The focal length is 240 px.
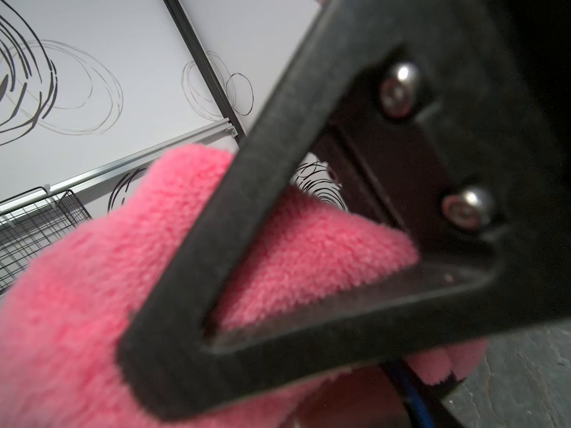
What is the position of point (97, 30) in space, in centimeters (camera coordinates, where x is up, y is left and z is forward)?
(42.7, 46.3, 61.9)

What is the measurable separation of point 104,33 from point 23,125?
295 mm

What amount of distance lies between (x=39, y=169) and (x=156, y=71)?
378 millimetres

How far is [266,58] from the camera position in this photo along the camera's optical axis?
0.683 m

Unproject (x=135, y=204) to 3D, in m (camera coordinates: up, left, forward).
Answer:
(0.002, 0.031, 0.052)

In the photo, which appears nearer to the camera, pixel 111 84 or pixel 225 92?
pixel 111 84

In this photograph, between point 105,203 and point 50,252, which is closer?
point 50,252

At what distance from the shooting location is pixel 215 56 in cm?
77.8

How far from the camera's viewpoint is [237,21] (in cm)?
67.8

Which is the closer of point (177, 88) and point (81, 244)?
point (81, 244)

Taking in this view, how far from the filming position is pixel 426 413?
60 millimetres

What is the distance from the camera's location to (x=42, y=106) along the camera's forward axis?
52.7 cm

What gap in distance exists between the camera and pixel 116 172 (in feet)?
1.901

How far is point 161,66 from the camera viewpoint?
719 millimetres

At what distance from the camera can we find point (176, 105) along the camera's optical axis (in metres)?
0.731

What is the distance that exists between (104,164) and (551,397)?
793mm

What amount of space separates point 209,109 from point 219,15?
245 mm

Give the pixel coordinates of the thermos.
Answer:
(356,401)
